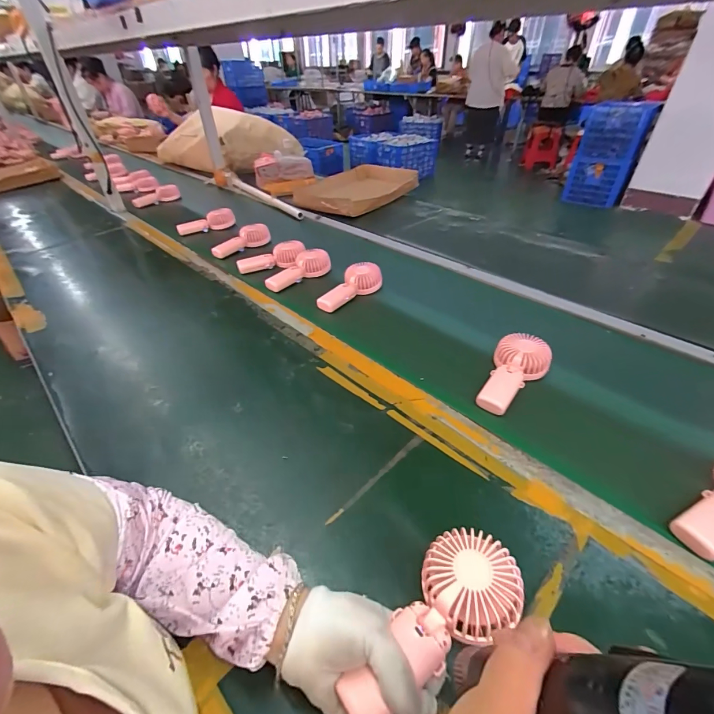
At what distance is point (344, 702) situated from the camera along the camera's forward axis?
270 mm

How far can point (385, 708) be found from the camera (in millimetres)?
261

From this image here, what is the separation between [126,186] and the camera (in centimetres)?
143.2

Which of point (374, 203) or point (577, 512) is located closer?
point (577, 512)

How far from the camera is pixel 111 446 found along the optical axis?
1.577 feet

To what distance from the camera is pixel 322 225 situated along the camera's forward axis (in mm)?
1185

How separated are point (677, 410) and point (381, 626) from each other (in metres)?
0.559

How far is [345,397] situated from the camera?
577 mm

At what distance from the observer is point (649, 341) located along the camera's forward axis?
2.173ft

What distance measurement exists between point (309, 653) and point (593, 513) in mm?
355

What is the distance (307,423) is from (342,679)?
0.311 meters

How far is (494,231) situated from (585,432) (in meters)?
0.743

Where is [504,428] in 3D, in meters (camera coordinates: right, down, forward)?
(0.224, 0.109, 0.537)

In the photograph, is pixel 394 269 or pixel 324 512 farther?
pixel 394 269

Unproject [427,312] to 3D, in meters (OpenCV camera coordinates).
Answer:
(0.156, -0.098, 0.783)

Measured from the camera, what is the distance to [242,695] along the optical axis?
0.311 metres

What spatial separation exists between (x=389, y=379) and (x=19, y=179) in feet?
6.829

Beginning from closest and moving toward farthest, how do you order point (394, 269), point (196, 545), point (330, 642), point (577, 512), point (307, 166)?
1. point (330, 642)
2. point (196, 545)
3. point (577, 512)
4. point (394, 269)
5. point (307, 166)

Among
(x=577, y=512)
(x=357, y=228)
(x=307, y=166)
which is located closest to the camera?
(x=577, y=512)

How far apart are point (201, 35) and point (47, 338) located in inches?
35.68

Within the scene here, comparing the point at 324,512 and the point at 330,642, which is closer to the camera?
the point at 330,642

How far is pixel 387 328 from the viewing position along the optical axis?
0.752 m

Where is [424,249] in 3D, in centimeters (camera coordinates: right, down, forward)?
(19.3, -30.9, 101.3)
